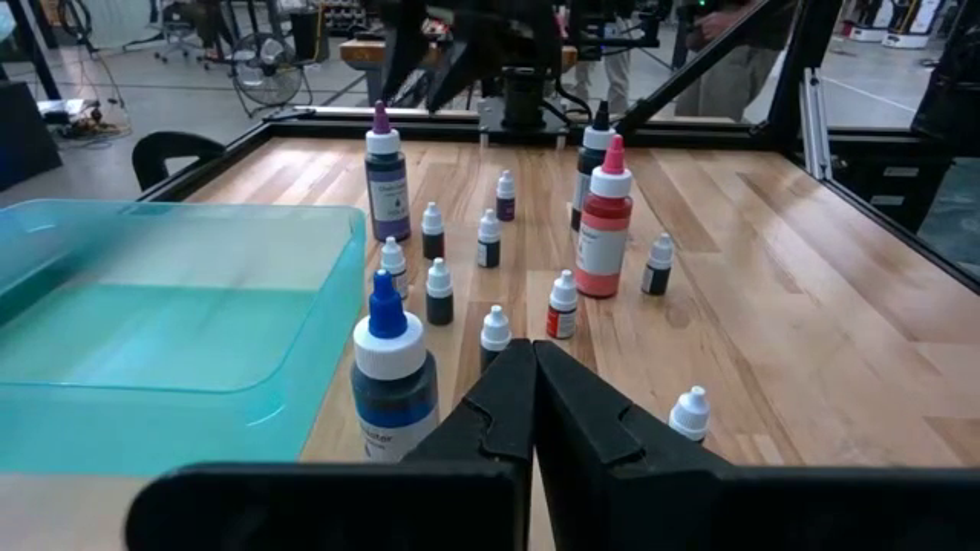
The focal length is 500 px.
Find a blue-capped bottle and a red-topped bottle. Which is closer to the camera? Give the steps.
Blue-capped bottle: at (392, 374), depth: about 18.4 cm
Red-topped bottle: at (607, 208), depth: about 34.4 cm
Depths: 18.4 < 34.4
Answer: blue-capped bottle
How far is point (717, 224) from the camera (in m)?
0.502
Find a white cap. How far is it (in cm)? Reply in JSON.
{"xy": [689, 414], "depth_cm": 23.5}
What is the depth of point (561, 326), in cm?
33.7
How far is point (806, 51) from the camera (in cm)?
64.4
